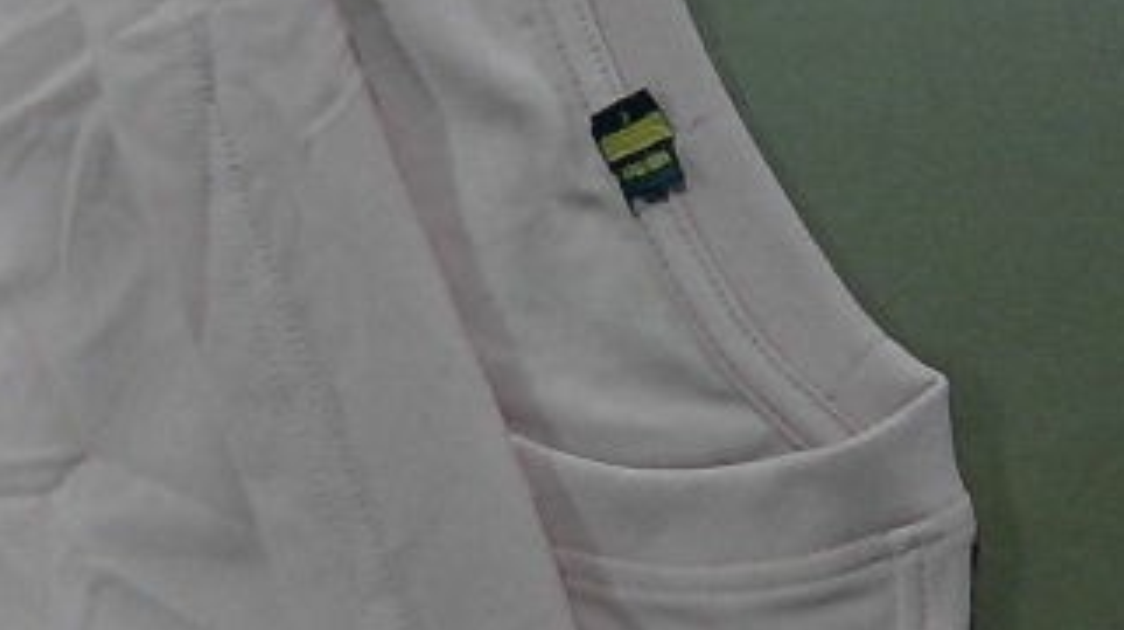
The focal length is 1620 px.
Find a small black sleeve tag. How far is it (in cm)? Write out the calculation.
Pixel: (632, 127)
Endpoints: (617, 101), (664, 195)
Apparent size = sqrt((664 - 617)**2 + (195 - 101)**2) = 105 px
Actual size ~ 1.8 cm
Depth = focal length * actual size / apparent size = 1620 * 1.8 / 105 = 27.8 cm
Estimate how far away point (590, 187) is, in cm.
27.7
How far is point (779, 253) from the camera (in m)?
0.27
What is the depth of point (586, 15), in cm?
27.8
